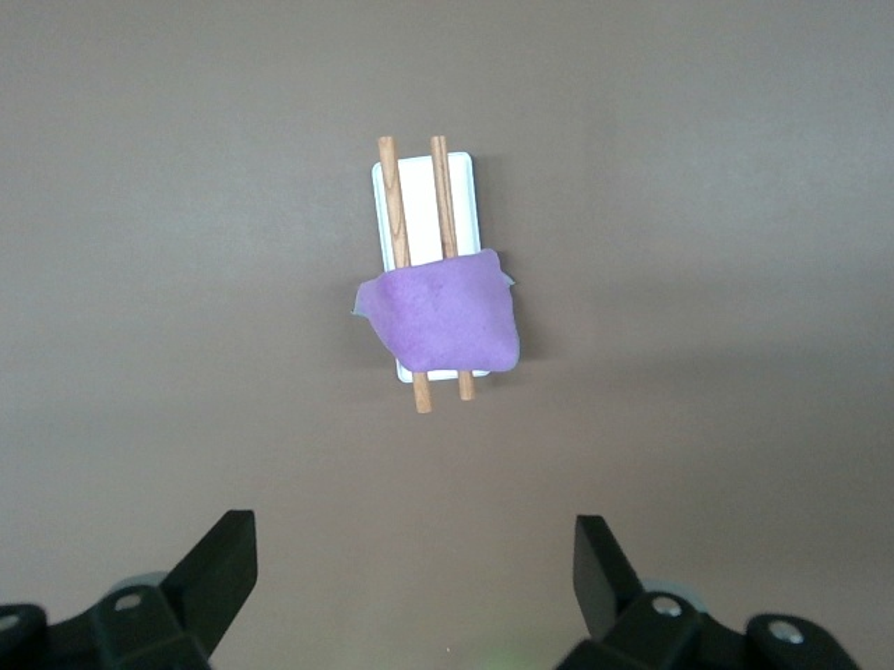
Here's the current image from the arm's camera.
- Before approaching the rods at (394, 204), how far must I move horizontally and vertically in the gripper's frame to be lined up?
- 0.038 m to the left; 0.151 m up.
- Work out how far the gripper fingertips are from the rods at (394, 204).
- 0.343 m.
